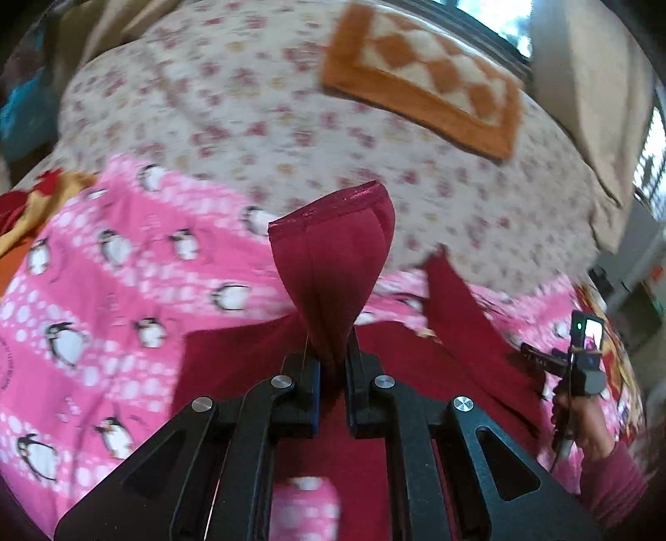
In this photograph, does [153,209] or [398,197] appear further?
[398,197]

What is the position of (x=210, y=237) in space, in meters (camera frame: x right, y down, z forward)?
(-0.168, -0.049, 0.333)

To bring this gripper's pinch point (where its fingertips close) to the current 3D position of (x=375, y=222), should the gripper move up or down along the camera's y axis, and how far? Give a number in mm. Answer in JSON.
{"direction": "up", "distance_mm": 50}

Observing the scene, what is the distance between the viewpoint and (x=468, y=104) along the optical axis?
34.0cm

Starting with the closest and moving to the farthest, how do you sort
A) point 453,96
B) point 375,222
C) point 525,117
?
point 375,222
point 453,96
point 525,117

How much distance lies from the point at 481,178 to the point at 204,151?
50.0 centimetres

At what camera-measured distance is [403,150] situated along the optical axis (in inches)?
14.73

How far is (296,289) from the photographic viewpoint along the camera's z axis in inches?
3.00

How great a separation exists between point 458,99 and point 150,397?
0.620 meters

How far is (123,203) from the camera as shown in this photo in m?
0.271

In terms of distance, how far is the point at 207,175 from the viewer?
1.116 feet

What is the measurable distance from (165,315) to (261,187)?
0.228 m

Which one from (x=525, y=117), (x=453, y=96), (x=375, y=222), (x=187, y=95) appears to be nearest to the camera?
(x=375, y=222)

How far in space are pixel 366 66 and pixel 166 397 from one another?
514 millimetres

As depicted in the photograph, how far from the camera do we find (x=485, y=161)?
39.9 cm

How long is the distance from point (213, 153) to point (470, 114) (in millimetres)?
448

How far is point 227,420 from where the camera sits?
0.197ft

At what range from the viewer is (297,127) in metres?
0.349

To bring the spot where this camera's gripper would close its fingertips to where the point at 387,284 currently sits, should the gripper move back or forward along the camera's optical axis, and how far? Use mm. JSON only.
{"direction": "forward", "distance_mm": 231}

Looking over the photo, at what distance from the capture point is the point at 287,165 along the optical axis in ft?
1.197

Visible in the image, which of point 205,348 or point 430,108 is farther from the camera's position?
point 430,108

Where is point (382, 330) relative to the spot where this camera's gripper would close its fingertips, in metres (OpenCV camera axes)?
(0.074, 0.046, 0.216)

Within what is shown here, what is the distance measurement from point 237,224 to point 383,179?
0.232 m

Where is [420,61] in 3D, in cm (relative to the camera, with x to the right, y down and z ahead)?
(15.3, -35.7, 30.5)

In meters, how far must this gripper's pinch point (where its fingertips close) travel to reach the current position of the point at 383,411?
0.065

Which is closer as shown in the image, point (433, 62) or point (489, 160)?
point (433, 62)

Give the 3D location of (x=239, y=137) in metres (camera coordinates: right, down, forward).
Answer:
(-0.141, -0.212, 0.345)
